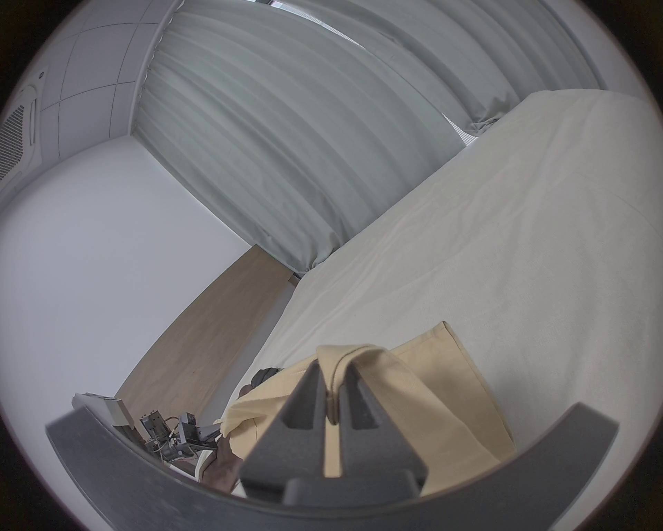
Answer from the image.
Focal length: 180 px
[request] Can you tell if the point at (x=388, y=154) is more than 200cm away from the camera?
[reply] no
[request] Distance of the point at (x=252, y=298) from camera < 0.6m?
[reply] no
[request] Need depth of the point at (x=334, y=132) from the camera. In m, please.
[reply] ~0.807m
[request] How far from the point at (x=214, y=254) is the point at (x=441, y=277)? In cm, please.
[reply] ~136.1cm
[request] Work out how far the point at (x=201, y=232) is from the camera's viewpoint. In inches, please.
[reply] ~46.3in
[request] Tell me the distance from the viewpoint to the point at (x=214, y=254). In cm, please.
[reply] ~116.3cm
